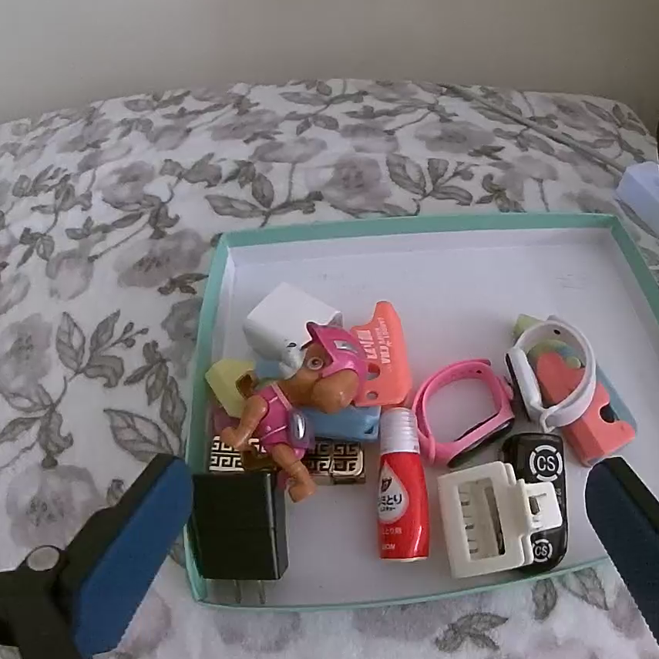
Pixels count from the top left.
Prompt: Panning which way, right or left, would bring the white hair clip through the centre of the view before it exits?
Response: Right.

Prompt: In this frame rotated by 180 degrees, is the black plug adapter to the right or left of the white hair clip?
Response: Right.

Prompt: Between saying the teal-rimmed white tray near (640, 274) is on the photo's right and saying it is on the photo's left, which is the mistake, the first or the second?
Response: The second.

Prompt: A sideways reach starts at the small red bottle near (401, 498) and ends at the black plug adapter. Which image direction is that, right or left?
Response: Left.

